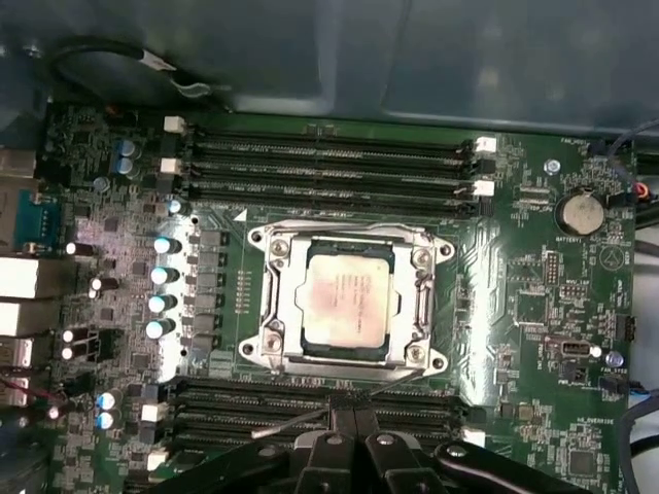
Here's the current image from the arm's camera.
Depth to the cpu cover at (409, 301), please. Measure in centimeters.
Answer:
Around 19.6 cm.
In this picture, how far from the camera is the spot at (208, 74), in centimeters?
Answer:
I'd estimate 17.7 cm.
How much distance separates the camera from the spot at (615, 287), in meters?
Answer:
0.203 m from the camera.
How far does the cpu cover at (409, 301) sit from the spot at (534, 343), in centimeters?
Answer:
My estimate is 6.8 cm.
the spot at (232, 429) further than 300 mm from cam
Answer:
No
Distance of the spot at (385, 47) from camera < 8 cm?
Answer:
No
